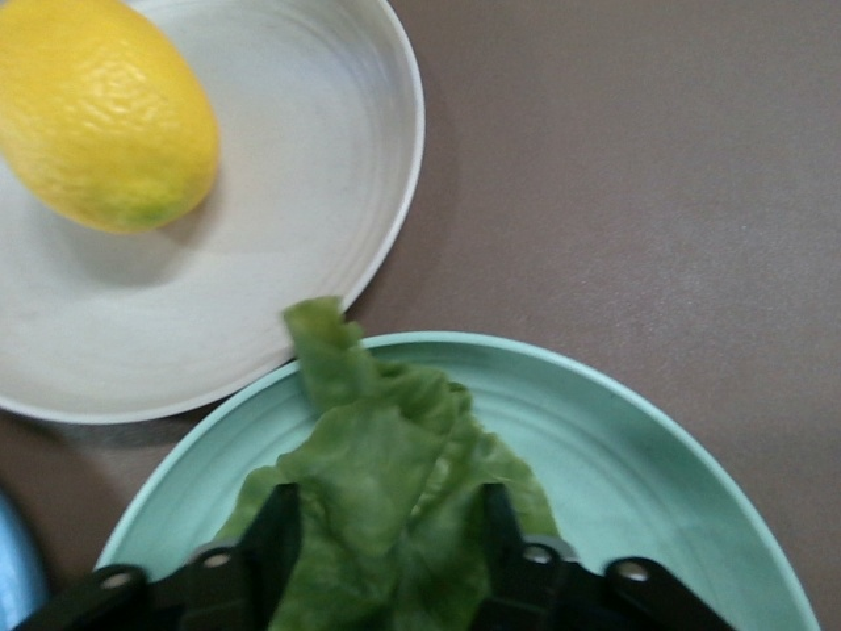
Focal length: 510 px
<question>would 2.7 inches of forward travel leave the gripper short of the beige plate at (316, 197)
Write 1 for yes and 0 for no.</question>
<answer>0</answer>
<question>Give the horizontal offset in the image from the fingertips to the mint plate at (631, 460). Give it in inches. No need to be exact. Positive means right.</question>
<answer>+3</answer>
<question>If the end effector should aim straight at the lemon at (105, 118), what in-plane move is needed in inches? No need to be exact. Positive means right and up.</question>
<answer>-3, +5</answer>
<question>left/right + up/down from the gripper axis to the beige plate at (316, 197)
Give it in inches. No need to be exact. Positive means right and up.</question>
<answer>-1, +4</answer>
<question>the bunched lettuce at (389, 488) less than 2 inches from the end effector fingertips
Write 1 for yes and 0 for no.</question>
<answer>1</answer>
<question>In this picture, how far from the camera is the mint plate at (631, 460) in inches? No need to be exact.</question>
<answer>6</answer>
